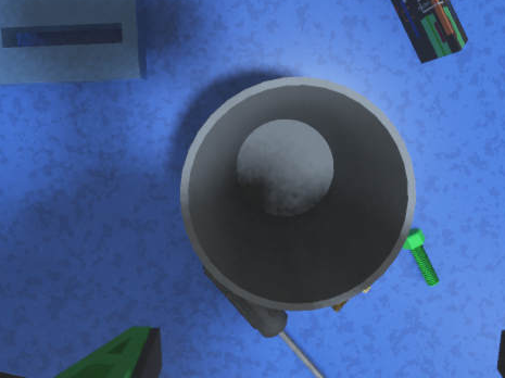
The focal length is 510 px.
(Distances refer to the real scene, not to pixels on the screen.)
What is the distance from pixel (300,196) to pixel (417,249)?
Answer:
Roughly 7.6 cm
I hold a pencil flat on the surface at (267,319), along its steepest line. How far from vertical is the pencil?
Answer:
Roughly 83°
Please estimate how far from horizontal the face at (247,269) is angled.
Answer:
Roughly 83°
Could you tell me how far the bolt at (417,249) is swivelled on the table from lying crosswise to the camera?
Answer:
Roughly 63°
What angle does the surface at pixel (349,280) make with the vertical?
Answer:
Roughly 7°
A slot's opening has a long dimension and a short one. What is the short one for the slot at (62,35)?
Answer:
Roughly 1.1 cm
